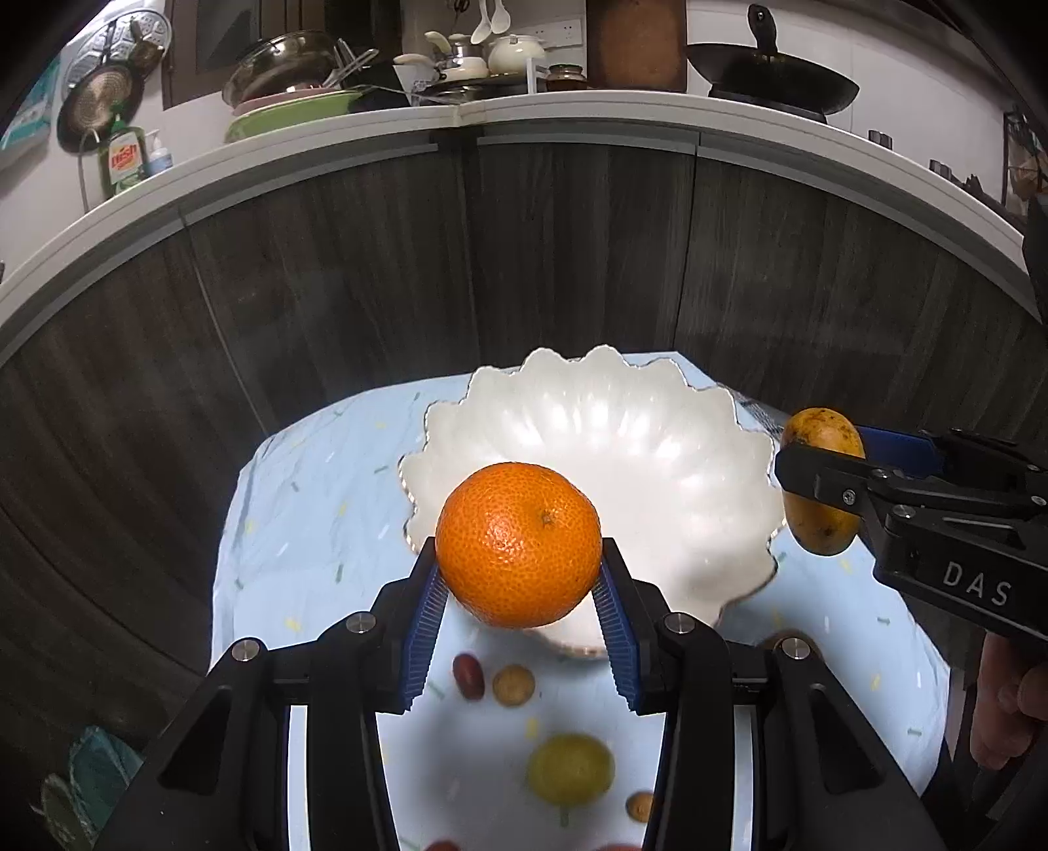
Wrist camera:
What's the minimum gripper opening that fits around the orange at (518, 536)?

4.2 cm, roughly.

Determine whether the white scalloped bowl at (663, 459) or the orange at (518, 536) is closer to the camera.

The orange is nearer the lens.

